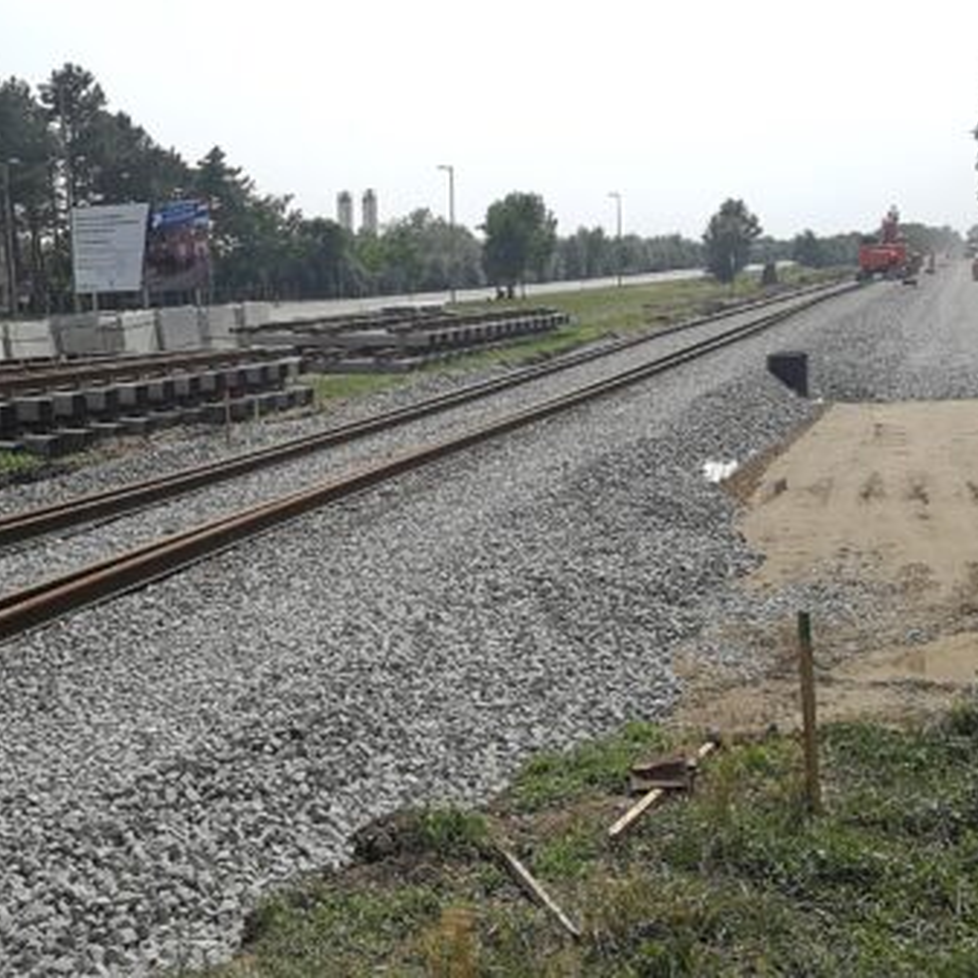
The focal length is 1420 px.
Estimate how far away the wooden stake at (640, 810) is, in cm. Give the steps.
Endpoints: (609, 837), (661, 787)
Physical size ≈ 30.2 cm
Size in pixels = √((661 - 609)² + (837 - 787)²) = 72 px
Depth = focal length × physical size / size in pixels = 1420 × 30.2 / 72 = 595.6 cm
